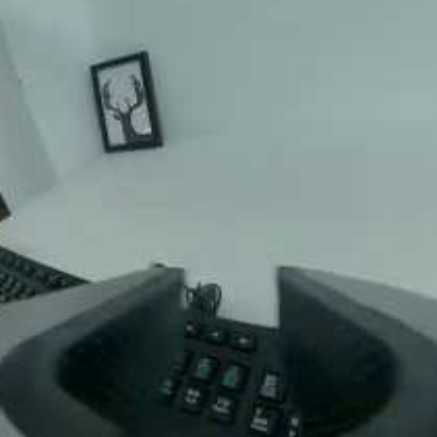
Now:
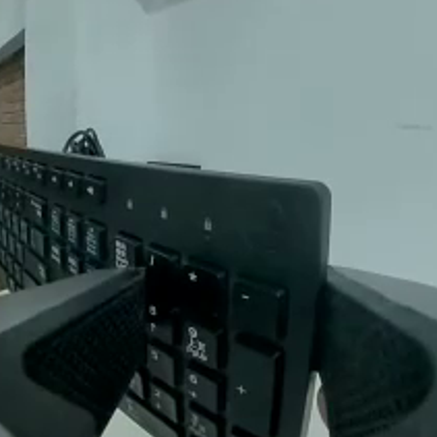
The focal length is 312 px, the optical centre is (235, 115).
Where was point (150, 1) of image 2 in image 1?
out of view
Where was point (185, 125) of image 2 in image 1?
[120, 17]
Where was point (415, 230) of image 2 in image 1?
[372, 52]
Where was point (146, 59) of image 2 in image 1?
out of view
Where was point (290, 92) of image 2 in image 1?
out of view
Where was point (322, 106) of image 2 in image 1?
out of view
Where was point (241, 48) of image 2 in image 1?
out of view
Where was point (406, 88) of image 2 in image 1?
out of view
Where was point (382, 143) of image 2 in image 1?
out of view
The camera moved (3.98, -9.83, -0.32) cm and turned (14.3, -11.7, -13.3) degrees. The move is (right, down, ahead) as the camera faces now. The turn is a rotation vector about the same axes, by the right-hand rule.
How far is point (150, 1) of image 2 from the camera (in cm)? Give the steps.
In image 1: out of view, so can't triangulate
Depth ≈ 74.0 cm
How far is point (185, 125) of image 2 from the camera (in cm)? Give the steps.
In image 1: (120, 17)
Lens distortion: too large to triangulate
Depth ≈ 68.2 cm
